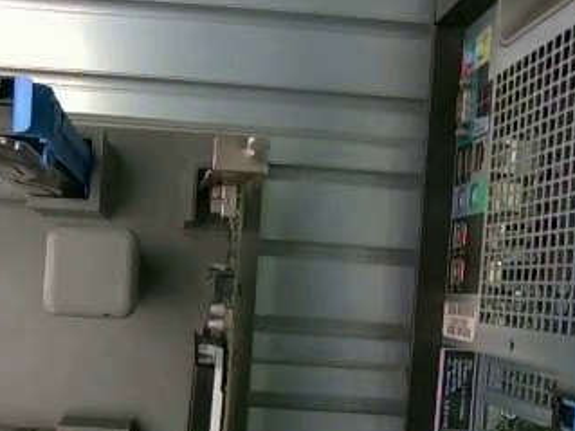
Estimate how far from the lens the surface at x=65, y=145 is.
Roughly 0.257 meters.

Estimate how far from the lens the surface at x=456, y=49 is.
Roughly 0.377 meters.

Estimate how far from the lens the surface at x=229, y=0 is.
Roughly 0.382 meters.

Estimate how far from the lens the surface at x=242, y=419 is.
Roughly 0.360 meters.

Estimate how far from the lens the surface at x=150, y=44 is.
Roughly 0.374 meters.

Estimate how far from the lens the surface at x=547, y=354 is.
Roughly 0.267 meters.

